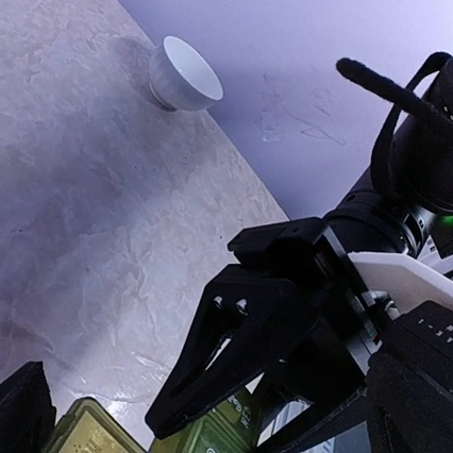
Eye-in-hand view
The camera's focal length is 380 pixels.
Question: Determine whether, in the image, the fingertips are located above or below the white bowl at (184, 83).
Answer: Below

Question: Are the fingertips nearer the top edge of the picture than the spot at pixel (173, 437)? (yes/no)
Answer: Yes

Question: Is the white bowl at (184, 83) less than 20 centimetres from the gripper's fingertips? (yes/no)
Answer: No

